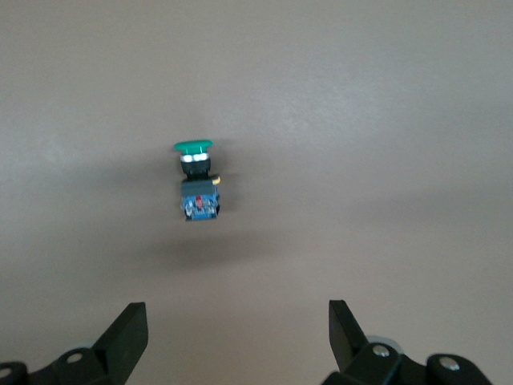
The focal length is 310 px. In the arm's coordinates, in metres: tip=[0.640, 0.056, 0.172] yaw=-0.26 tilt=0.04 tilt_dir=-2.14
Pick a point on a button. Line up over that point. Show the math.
Button: at (196, 184)
Going straight down, the gripper lands at: (249, 223)
Gap right in the image ≈ -0.048 m
Gap up in the image ≈ 0.047 m
Image right, in the arm's axes = (cos(yaw), sin(yaw)) = (cos(-0.26), sin(-0.26)) = (0.966, -0.257)
Image up, in the arm's axes = (-sin(yaw), cos(yaw)) = (0.257, 0.966)
Move = gap right * image right + gap up * image up = -0.048 * (0.966, -0.257) + 0.047 * (0.257, 0.966) = (-0.034, 0.058) m
New position = tip + move = (0.640, 0.056) + (-0.034, 0.058) = (0.606, 0.114) m
Length of the move = sqrt((-0.034)^2 + 0.058^2) = 0.067 m
Lined up already (within 0.02 m)? 0.067 >= 0.02, so no
